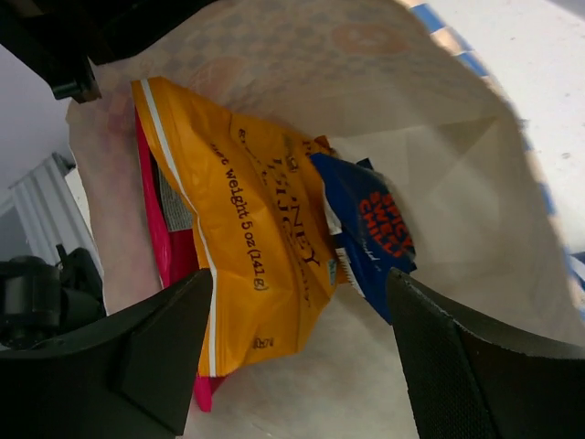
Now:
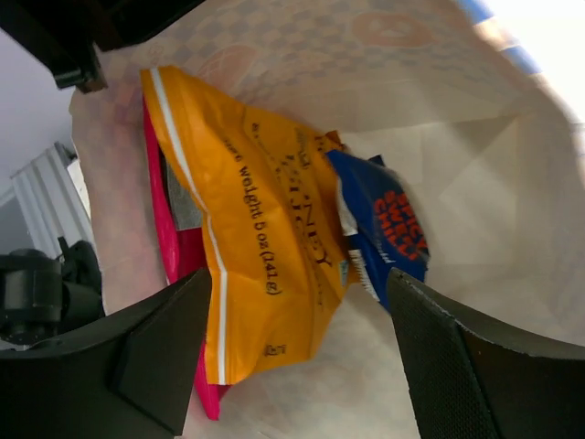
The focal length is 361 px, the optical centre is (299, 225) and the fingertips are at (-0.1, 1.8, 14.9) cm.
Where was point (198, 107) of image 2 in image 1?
[186, 115]
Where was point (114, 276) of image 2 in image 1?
[113, 275]
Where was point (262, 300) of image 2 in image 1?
[250, 295]
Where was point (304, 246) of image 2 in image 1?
[291, 244]
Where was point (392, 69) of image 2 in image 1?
[374, 76]
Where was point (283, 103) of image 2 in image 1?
[272, 110]
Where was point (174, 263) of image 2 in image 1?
[166, 263]
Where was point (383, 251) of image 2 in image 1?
[367, 249]
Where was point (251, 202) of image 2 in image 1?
[238, 203]
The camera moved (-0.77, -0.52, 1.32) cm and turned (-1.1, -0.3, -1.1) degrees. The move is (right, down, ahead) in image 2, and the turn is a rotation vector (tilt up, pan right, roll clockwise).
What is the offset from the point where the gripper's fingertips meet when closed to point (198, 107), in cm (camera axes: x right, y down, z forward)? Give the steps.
In image 1: (186, 115)
Lens distortion: small
With the camera's turn undone = (186, 115) rotated by (1.1, 0.3, 1.1) degrees = (190, 105)
Disparity in x = 190 − 198 = -8 px, too small to triangulate
Depth ≈ 18.5 cm
Right of the camera = (x − centre x) × depth ÷ focal length = (198 − 299) × 18.5 ÷ 361 = -5.2 cm
Down from the camera = (y − centre y) × depth ÷ focal length = (107 − 225) × 18.5 ÷ 361 = -6.0 cm
Offset = (right, down, depth) − fingertips = (-5.2, -6.0, 18.5) − (-0.1, 1.8, 14.9) = (-5.1, -7.8, 3.6) cm
Between the fingers? no
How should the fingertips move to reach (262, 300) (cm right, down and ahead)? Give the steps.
In image 1: (250, 295)
Lens distortion: small
With the camera's turn undone = (250, 295) rotated by (1.1, 0.3, 1.1) degrees = (251, 287)
Disparity in y = 287 − 300 = -13 px
Pixels from centre = 287 − 225 = 62 px
Depth = (focal length × move down − pixels from centre × move ahead) ÷ disparity = (361 × (-0.52) − 62 × 1.32) ÷ (-13) = (-187.72 − 81.84) ÷ (-13) = -269.56 ÷ (-13) = 20.7 cm
Right of the camera = (x − centre x) × depth ÷ focal length = (262 − 299) × 20.7 ÷ 361 = -2.1 cm
Down from the camera = (y − centre y) × depth ÷ focal length = (300 − 225) × 20.7 ÷ 361 = 4.3 cm
Offset = (right, down, depth) − fingertips = (-2.1, 4.3, 20.7) − (-0.1, 1.8, 14.9) = (-2.0, 2.5, 5.8) cm
Between the fingers? no
